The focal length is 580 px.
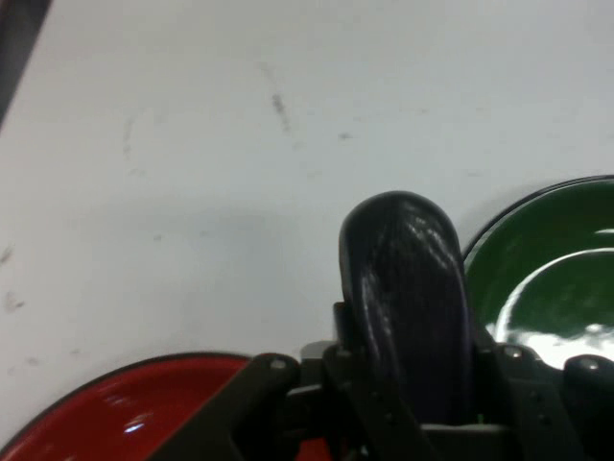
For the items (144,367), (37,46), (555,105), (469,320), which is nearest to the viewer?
(469,320)

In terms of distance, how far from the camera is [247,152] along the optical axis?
0.416m

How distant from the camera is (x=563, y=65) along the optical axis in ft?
1.414

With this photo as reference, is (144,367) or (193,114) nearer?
(144,367)

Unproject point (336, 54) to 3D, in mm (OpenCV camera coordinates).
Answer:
(22, -137, 455)

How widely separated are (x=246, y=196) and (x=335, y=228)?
2.62 inches

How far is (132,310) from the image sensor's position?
14.31 inches

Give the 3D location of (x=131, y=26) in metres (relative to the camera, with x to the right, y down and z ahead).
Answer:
(-0.147, -0.170, 0.489)

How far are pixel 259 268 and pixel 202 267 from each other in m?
0.037

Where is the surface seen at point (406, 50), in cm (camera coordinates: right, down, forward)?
(7.6, -13.9, 45.1)

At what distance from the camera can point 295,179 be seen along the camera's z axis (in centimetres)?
40.1

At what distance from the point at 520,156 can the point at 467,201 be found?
52 millimetres

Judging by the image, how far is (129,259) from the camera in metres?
0.381

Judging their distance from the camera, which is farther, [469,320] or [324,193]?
[324,193]

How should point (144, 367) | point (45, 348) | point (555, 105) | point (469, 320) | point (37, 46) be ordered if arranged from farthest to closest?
point (37, 46) → point (555, 105) → point (45, 348) → point (144, 367) → point (469, 320)

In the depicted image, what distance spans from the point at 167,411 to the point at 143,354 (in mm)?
49

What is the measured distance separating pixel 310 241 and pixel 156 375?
128 millimetres

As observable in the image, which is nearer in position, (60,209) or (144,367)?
(144,367)

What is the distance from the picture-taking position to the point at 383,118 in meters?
0.421

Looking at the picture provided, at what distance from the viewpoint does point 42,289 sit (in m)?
0.375

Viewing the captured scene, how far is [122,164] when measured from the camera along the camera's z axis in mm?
419

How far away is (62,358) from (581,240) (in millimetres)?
321

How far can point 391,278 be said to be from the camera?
157 millimetres
